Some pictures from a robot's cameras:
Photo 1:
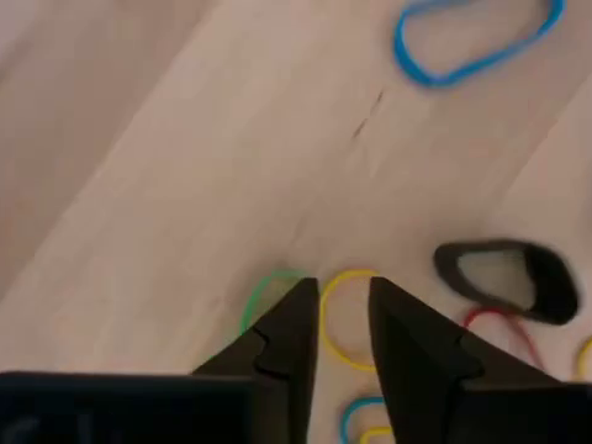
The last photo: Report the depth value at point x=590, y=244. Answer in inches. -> About 6.7 inches.
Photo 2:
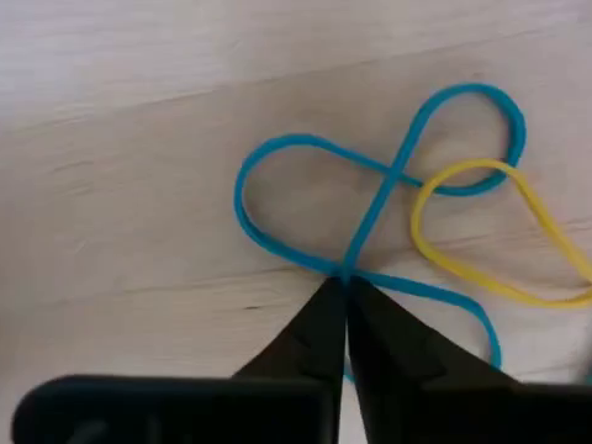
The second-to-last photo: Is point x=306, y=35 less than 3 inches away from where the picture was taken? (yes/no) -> no
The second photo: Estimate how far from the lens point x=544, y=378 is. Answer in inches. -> Point x=544, y=378 sits about 4.6 inches away.
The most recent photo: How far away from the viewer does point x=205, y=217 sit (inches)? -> The camera is 3.9 inches from point x=205, y=217.
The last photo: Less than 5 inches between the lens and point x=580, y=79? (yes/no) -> yes
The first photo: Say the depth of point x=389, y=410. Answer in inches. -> Its depth is about 3.5 inches.
